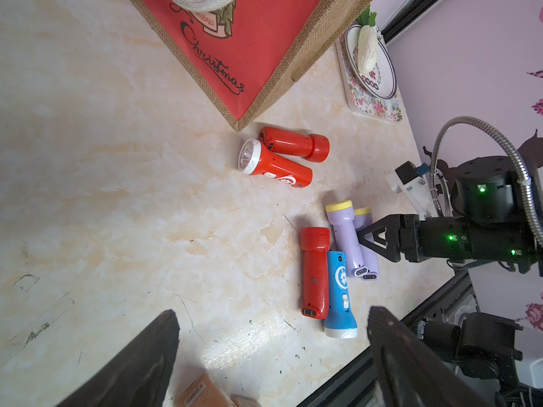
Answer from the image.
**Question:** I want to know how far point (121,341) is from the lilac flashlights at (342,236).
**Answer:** 32.2 cm.

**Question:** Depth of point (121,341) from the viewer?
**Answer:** 23.0 cm.

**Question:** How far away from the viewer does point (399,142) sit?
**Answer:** 62.1 cm.

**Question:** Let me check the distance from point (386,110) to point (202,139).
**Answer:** 52.2 cm.

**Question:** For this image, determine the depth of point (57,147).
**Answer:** 22.8 cm.

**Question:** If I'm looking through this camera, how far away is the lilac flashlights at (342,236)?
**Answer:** 38.8 cm.

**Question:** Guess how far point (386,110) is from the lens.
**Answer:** 60.5 cm.

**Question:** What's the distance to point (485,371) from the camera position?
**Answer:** 36.8 cm.

